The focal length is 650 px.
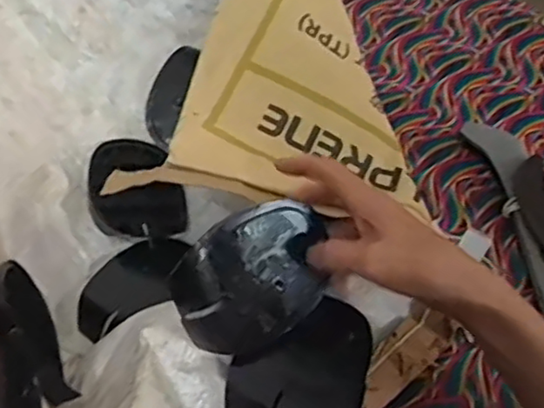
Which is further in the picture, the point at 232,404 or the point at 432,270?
the point at 232,404

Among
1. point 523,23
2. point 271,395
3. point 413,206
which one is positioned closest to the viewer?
point 271,395

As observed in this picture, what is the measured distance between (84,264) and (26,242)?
0.055 metres

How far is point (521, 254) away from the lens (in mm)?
621

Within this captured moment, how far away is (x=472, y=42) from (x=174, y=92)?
376 millimetres

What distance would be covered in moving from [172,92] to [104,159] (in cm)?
9.8

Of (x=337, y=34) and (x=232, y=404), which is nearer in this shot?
(x=232, y=404)

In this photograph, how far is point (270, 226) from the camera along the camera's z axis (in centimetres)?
45.4

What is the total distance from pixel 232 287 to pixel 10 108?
0.992 ft

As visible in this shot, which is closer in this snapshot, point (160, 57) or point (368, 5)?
point (160, 57)

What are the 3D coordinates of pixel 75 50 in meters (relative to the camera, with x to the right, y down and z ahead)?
(-0.200, -0.156, 0.657)

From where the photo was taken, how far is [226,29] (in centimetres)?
65.2

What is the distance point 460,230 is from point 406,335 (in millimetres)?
141

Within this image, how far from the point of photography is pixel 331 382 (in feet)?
1.515

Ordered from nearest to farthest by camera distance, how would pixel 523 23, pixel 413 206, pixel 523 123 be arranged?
1. pixel 413 206
2. pixel 523 123
3. pixel 523 23

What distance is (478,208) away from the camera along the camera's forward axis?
67.2 centimetres

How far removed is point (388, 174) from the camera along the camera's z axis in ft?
2.125

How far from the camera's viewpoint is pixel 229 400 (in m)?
0.458

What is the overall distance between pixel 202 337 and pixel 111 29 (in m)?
0.372

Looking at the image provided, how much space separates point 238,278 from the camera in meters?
0.451

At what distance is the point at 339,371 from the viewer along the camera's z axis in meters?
0.467

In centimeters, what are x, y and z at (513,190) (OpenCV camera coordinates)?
(23.7, -1.4, 64.1)

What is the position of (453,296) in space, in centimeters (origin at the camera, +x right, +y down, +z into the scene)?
(11.5, 5.8, 41.2)
